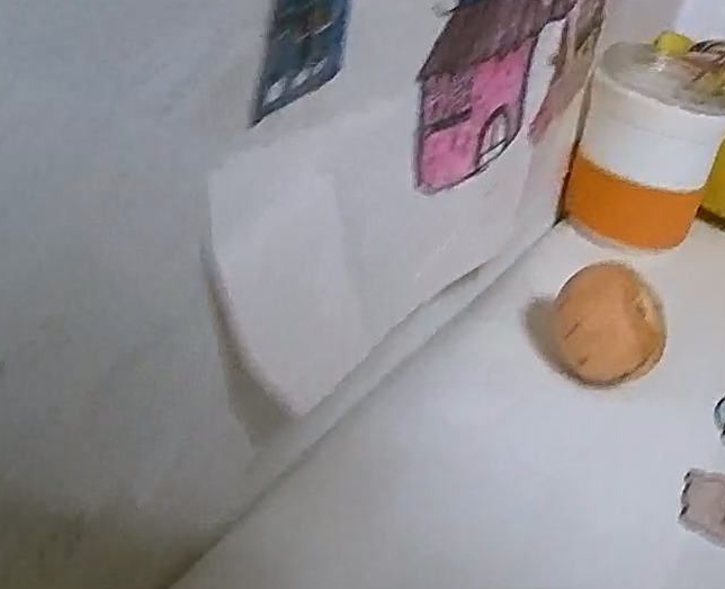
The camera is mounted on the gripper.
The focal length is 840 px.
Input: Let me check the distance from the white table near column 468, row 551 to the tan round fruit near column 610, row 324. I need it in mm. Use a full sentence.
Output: Measured in 3D, the distance from the white table near column 468, row 551 to the tan round fruit near column 610, row 324 is 118 mm.
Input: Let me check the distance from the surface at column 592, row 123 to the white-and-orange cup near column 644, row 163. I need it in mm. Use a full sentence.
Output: Measured in 3D, the distance from the surface at column 592, row 123 to the white-and-orange cup near column 644, row 163 is 37 mm.
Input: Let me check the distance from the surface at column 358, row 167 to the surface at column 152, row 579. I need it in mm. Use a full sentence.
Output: Measured in 3D, the distance from the surface at column 358, row 167 to the surface at column 152, row 579 is 129 mm.
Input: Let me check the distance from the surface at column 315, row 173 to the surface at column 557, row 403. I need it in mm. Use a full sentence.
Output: Measured in 3D, the distance from the surface at column 315, row 173 to the surface at column 557, row 403 is 151 mm.
